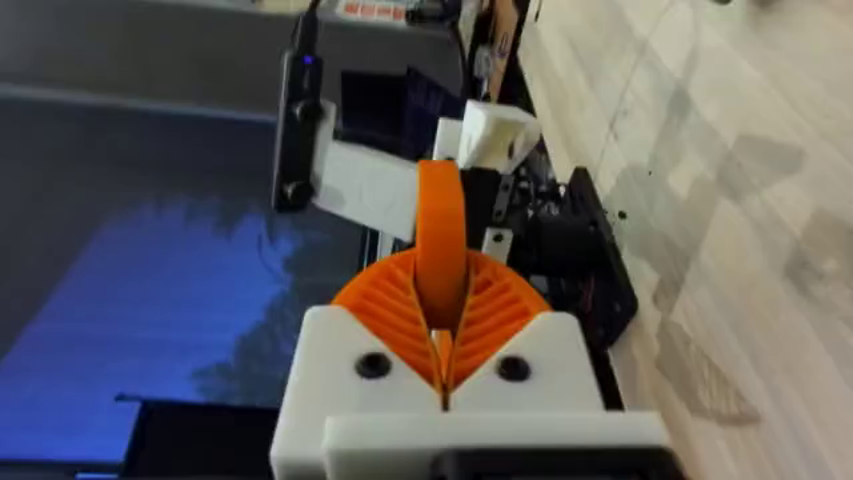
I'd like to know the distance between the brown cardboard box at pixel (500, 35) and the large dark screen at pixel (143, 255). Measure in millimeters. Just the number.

2263

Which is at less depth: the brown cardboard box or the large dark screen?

brown cardboard box

